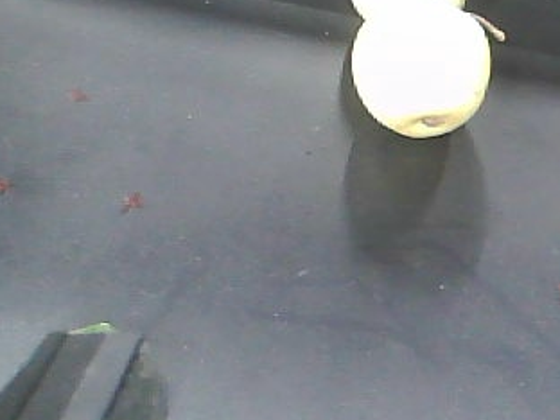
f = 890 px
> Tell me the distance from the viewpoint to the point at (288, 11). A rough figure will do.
It's about 0.62 m away.
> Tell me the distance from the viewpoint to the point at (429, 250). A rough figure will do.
It's about 0.49 m away.
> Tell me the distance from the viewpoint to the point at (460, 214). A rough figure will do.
It's about 0.50 m away.
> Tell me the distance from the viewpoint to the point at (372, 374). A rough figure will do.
It's about 0.44 m away.
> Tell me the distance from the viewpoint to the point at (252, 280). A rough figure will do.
It's about 0.48 m away.
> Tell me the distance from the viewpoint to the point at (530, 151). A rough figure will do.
It's about 0.53 m away.
